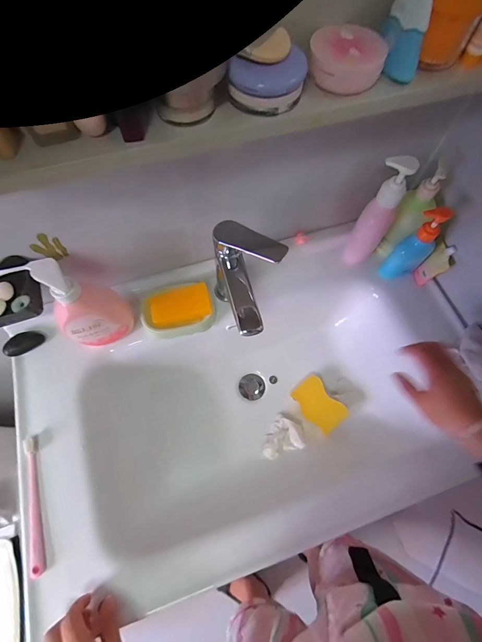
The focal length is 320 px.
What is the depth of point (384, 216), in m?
0.52
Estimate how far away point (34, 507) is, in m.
0.46
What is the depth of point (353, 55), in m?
0.29
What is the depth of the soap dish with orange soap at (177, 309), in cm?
56.8
